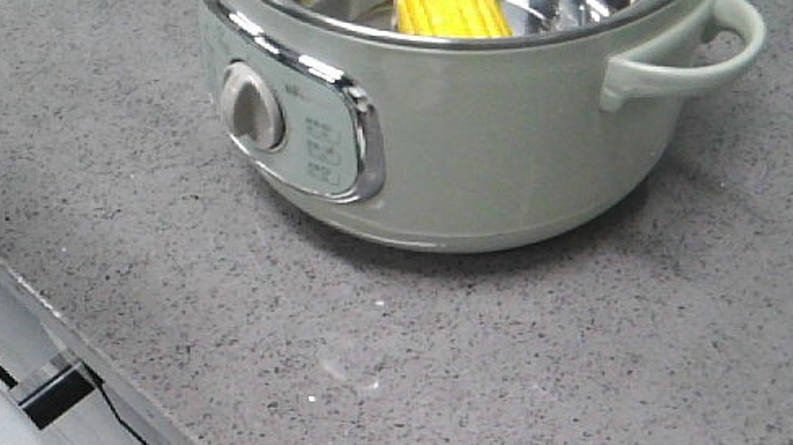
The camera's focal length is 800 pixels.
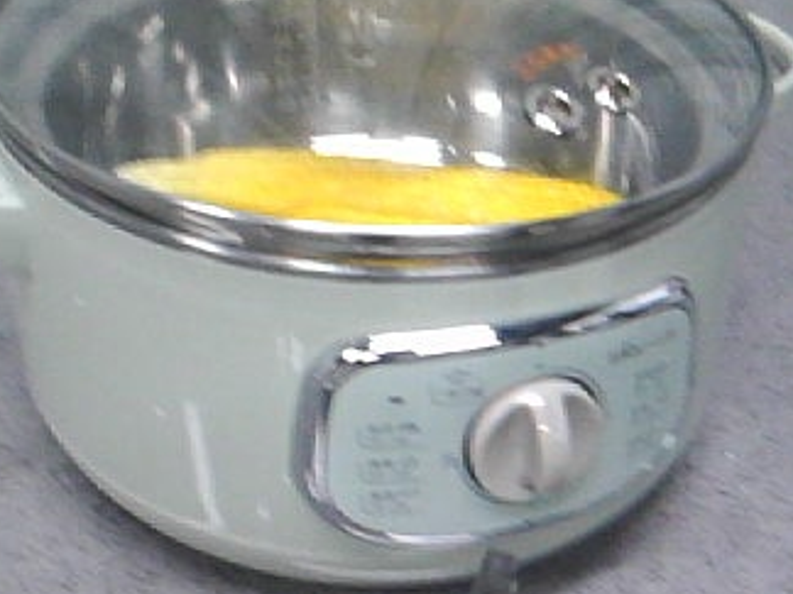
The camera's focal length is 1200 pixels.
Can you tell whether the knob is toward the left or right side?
right
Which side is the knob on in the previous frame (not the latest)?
left
